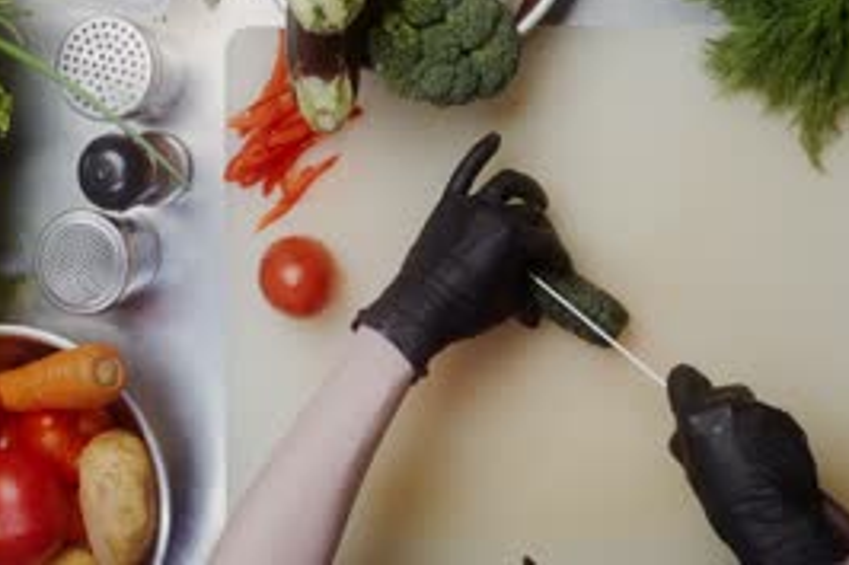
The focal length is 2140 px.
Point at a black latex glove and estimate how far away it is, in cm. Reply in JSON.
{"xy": [467, 263], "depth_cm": 146.4}
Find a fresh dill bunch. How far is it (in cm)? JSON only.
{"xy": [812, 17], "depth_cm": 148.4}
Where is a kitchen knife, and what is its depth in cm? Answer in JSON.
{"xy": [831, 509], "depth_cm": 146.9}
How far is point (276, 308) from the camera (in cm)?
154.8
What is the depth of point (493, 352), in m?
1.56
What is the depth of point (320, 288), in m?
1.54
